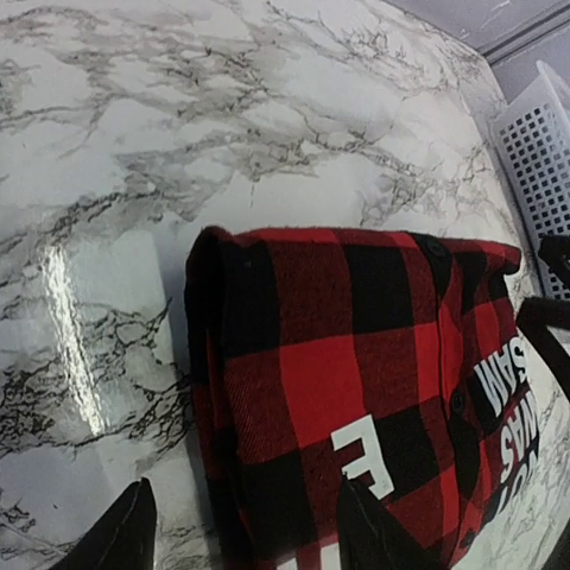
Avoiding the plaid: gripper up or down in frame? down
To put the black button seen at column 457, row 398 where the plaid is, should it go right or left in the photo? left
